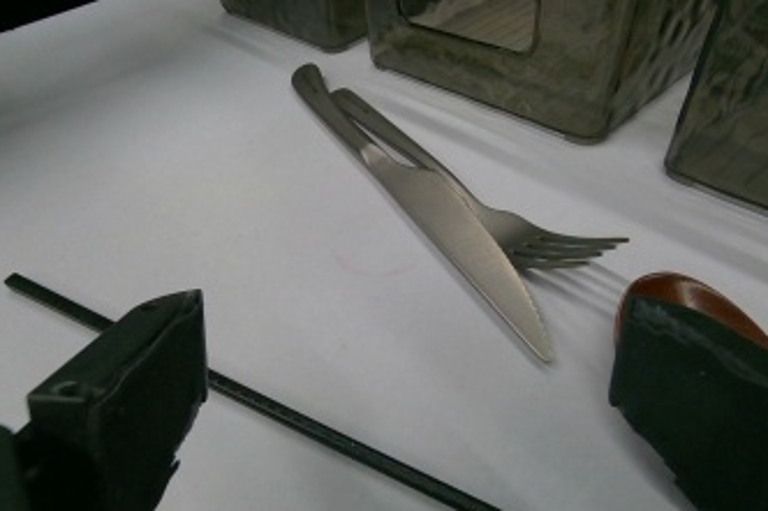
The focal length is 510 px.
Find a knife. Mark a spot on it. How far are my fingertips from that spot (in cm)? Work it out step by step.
Where the fingertips would meet: at (397, 306), depth ≈ 11.2 cm
Knife: at (438, 211), depth ≈ 19.7 cm
Forward = object depth - fingertip depth = 19.7 - 11.2 = 8.5 cm
Right of the fingertips ≈ 2.3 cm
Down from the fingertips ≈ -3.2 cm
Distance = sqrt(forward^2 + right^2 + down^2) = sqrt(8.5^2 + 2.3^2 + (-3.2)^2) = 9.4 cm
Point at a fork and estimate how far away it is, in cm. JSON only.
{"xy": [540, 248], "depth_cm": 17.7}
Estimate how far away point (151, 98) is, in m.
0.321
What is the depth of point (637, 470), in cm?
12.6
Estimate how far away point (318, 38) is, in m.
0.324
